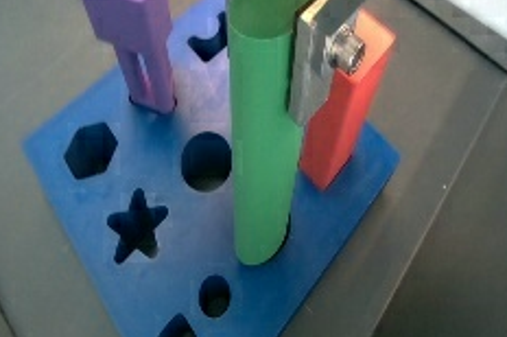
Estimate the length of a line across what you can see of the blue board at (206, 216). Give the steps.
Physical span ≈ 23.2 cm
Opposite edges: (76, 101), (302, 301)
Span in pixels = √((302 − 76)² + (301 − 101)²) = 302 px
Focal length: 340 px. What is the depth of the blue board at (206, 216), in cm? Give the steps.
Depth = focal length × physical span / span in pixels = 340 × 23.2 / 302 = 26.1 cm
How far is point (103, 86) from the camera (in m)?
0.313
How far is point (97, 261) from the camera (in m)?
0.248
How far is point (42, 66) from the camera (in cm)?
38.6
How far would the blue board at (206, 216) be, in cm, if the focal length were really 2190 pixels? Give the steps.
Depth = focal length × physical span / span in pixels = 2190 × 23.2 / 302 = 168.2 cm
